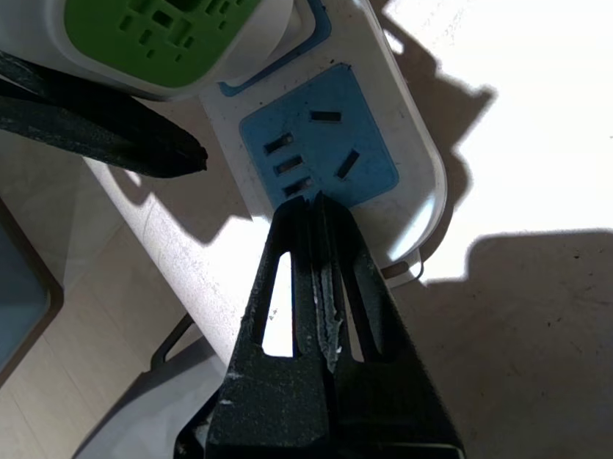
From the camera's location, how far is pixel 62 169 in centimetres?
115.6

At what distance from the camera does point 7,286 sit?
1083mm

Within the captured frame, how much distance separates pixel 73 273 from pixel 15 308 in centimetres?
15.2

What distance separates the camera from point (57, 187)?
1.16 metres

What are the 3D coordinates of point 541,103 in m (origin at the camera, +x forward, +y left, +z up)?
(0.135, -0.064, 0.035)

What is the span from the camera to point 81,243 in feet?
3.68

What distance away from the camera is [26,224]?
1.20 metres

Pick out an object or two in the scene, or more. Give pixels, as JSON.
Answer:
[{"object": "white power strip", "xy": [407, 148]}]

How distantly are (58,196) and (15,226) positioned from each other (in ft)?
0.54

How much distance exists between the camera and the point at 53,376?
1138mm

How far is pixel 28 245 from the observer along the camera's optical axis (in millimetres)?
1186

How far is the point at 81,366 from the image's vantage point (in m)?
1.10

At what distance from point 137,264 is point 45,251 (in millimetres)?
312

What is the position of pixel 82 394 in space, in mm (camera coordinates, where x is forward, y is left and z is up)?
(1097, 543, -399)
